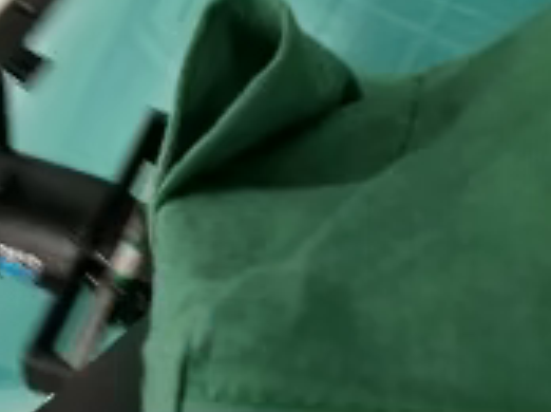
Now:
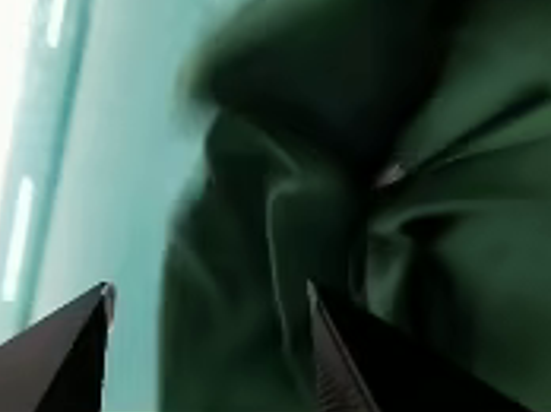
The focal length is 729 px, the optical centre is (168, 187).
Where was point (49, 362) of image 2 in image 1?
on the gripper
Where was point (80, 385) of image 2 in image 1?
on the gripper
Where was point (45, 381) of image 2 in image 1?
on the gripper
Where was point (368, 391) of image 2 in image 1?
on the gripper
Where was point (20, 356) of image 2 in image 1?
on the gripper
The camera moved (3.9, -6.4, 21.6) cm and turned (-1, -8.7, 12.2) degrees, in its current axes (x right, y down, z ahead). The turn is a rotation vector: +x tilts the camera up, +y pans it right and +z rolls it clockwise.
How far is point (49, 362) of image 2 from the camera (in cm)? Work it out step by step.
Match in image 1: it moves with the camera, so can't triangulate
Depth by eye ≈ 12.0 cm
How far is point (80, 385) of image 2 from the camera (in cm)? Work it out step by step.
Match in image 1: it moves with the camera, so can't triangulate
Depth by eye ≈ 13.5 cm
